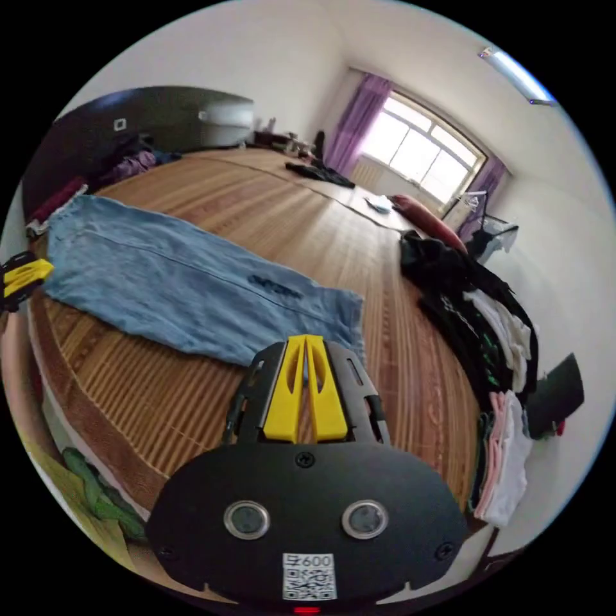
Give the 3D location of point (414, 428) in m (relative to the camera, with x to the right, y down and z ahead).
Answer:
(0.165, 0.167, 0.212)

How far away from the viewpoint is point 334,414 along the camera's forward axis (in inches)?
2.57

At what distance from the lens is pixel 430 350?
0.32m

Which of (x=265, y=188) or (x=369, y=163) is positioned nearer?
(x=265, y=188)

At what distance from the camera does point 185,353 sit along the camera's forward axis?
0.638 ft

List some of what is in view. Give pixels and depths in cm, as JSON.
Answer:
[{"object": "slatted bamboo mat", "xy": [269, 212], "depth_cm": 47.4}, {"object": "blue jeans", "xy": [187, 289], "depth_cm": 23.9}]

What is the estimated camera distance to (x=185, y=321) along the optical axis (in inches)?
8.42

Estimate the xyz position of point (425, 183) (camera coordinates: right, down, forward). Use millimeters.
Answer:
(2408, -2640, 2525)

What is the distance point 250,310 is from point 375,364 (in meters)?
0.22

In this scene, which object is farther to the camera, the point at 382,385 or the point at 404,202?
the point at 404,202

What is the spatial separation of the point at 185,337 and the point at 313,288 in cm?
22.5

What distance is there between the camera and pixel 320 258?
414 mm

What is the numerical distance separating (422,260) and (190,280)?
1.866 feet

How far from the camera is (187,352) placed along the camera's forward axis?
19.5 cm

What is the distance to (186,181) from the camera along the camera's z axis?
473mm

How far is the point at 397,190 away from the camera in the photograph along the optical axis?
2.82 m

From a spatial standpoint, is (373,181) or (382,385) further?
(373,181)

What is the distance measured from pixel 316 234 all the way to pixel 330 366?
46.5 centimetres
